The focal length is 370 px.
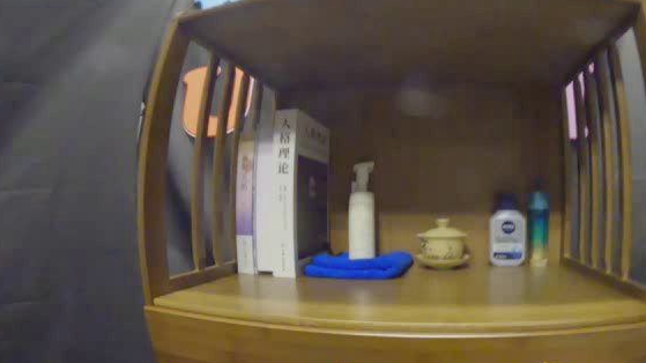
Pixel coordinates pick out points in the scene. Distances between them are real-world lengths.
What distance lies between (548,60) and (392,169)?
368mm

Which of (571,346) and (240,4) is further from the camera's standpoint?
(240,4)

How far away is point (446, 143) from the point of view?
68.2 centimetres

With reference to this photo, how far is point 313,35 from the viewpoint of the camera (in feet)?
1.63

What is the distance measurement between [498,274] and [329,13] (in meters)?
0.49

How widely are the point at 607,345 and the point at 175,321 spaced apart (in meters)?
0.41

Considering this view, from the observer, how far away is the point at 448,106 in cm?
68.8

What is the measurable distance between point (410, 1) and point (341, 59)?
0.684 ft

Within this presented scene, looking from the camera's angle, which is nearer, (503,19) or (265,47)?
(503,19)

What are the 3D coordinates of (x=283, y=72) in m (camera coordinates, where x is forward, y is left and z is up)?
(0.643, 0.082, 0.222)

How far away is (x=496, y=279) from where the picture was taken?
1.501 ft

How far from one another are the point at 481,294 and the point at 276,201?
0.35 metres

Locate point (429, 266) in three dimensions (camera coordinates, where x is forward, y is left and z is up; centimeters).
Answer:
(58.9, -17.4, -16.3)

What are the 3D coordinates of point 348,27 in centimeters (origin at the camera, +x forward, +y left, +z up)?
(46.9, -1.7, 24.0)

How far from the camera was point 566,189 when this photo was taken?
56.2 centimetres

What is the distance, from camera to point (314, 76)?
0.67 m

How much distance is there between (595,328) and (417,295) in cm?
20.8

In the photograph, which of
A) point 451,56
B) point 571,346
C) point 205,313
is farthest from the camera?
point 451,56

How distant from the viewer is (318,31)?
19.19 inches

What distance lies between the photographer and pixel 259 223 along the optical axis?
0.59 metres

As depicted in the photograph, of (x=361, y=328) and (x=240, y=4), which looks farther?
(x=240, y=4)

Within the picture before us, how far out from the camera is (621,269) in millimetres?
319

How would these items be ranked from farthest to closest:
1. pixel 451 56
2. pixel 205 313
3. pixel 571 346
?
1. pixel 451 56
2. pixel 205 313
3. pixel 571 346
